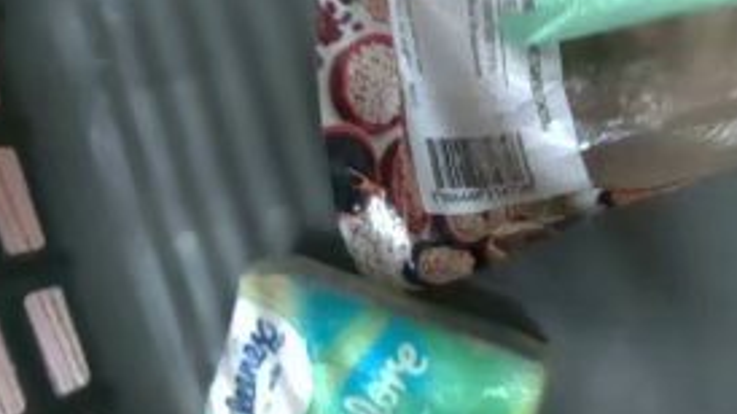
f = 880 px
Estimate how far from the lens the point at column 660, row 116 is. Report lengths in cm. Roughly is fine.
Maybe 16 centimeters.

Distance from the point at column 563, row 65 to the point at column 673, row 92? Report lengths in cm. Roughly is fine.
About 2 centimeters, straight-line.

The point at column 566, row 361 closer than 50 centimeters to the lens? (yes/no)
yes

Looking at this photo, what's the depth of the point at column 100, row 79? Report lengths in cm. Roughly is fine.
24 centimeters or so.

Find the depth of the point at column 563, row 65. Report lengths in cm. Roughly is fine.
Looks like 16 centimeters.

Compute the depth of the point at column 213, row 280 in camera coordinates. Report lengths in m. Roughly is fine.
Roughly 0.24 meters.

